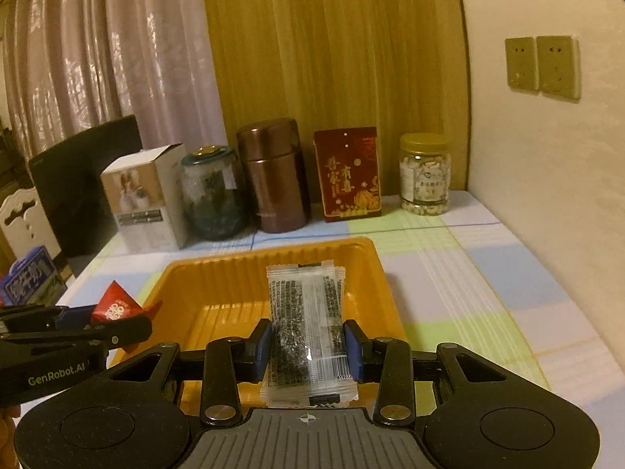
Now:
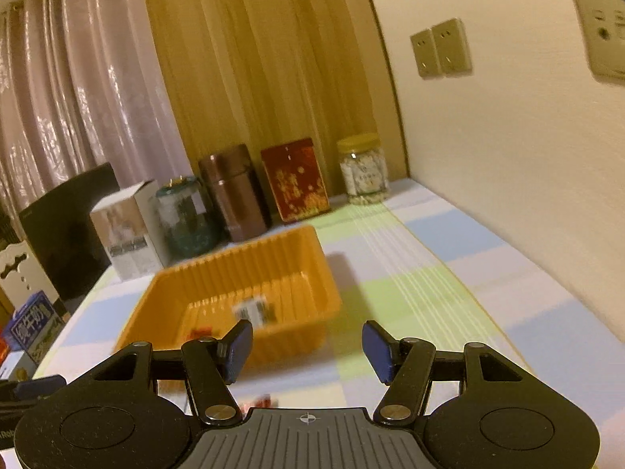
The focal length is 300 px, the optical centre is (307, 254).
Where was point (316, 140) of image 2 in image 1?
[378, 131]
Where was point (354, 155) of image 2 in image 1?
[418, 157]
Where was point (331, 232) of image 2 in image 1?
[382, 243]
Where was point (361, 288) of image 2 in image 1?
[417, 328]
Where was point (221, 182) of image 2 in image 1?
[261, 161]
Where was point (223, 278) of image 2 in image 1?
[251, 283]
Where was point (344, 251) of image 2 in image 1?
[397, 272]
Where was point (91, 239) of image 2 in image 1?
[102, 198]
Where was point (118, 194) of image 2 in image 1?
[136, 156]
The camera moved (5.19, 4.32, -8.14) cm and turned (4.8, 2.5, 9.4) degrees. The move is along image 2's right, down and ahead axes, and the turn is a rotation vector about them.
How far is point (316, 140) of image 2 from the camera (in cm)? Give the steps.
Same point in image 1: (378, 131)
Lens distortion: too large to triangulate
Estimated depth ≈ 64.2 cm
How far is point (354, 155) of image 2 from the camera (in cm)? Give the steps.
Same point in image 1: (418, 157)
Lens distortion: too large to triangulate
Estimated depth ≈ 57.6 cm
